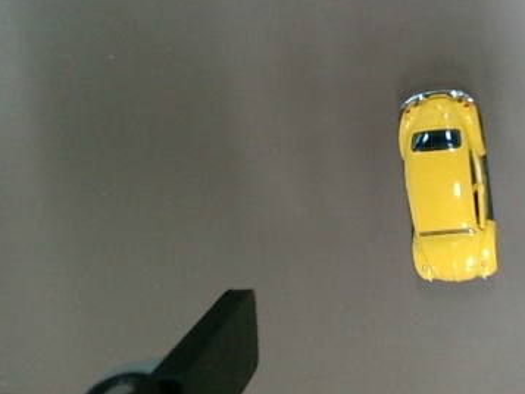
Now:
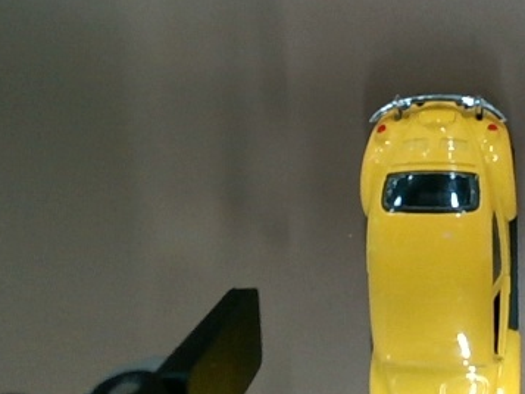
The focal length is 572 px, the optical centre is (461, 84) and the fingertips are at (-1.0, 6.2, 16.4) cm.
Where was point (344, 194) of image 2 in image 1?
[389, 154]
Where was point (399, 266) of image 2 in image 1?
[423, 180]
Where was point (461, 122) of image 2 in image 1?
[450, 104]
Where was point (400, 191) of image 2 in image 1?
[421, 141]
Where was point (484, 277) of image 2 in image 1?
[467, 181]
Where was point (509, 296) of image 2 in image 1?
[484, 196]
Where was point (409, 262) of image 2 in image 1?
[428, 178]
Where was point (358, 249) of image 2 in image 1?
[399, 182]
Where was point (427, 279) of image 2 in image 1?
[438, 185]
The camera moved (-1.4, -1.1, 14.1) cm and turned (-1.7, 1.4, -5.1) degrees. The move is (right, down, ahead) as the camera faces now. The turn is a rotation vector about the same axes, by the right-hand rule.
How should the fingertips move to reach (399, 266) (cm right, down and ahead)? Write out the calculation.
Same point in image 1: (423, 180)
Lens distortion: small
Corrected for the turn = (423, 180) rotated by (1.7, -1.4, 5.1) degrees = (402, 158)
Disparity in y = 158 - 266 = -108 px
Pixels from centre = 158 - 84 = 74 px
Depth = (focal length * move down - pixels from centre * move ahead) / disparity = (572 * (-1.1) - 74 * 14.1) / (-108) = (-629.2 - 1043.4) / (-108) = -1672.6 / (-108) = 15.5 cm
Right of the camera = (x - centre x) * depth / focal length = (399 - 461) * 15.5 / 572 = -1.7 cm
Down from the camera = (y - centre y) * depth / focal length = (266 - 84) * 15.5 / 572 = 4.9 cm
From the fingertips = (right, down, depth) - fingertips = (-1.7, 4.9, 15.5) - (-1.0, 6.2, 16.4) = (-0.7, -1.3, -0.9) cm
Between the fingers? maybe
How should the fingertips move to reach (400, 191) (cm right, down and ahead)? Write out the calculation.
Same point in image 1: (421, 141)
Lens distortion: small
Corrected for the turn = (421, 141) rotated by (1.7, -1.4, 5.1) degrees = (403, 120)
Disparity in y = 120 - 191 = -71 px
Pixels from centre = 120 - 84 = 36 px
Depth = (focal length * move down - pixels from centre * move ahead) / disparity = (572 * (-1.1) - 36 * 14.1) / (-71) = (-629.2 - 507.6) / (-71) = -1136.8 / (-71) = 16.0 cm
Right of the camera = (x - centre x) * depth / focal length = (400 - 461) * 16.0 / 572 = -1.7 cm
Down from the camera = (y - centre y) * depth / focal length = (191 - 84) * 16.0 / 572 = 3.0 cm
From the fingertips = (right, down, depth) - fingertips = (-1.7, 3.0, 16.0) - (-1.0, 6.2, 16.4) = (-0.7, -3.2, -0.4) cm
Between the fingers? no
